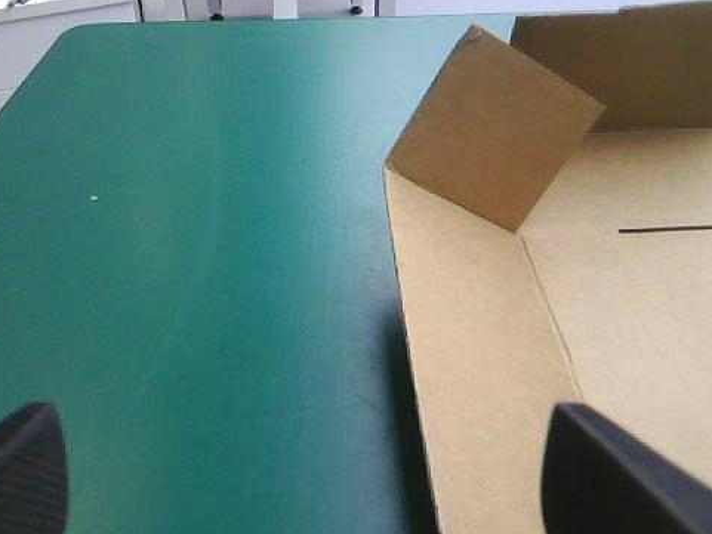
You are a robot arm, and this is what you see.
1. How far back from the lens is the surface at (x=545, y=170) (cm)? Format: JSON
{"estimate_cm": 42.5}
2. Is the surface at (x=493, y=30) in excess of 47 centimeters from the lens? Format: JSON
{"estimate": true}
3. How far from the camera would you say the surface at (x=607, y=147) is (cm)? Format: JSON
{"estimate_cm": 53.3}
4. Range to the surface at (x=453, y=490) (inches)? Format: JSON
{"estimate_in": 10.1}
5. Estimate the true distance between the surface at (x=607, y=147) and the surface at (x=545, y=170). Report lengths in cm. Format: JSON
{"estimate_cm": 13.2}
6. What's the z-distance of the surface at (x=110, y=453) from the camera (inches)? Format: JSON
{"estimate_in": 12.9}
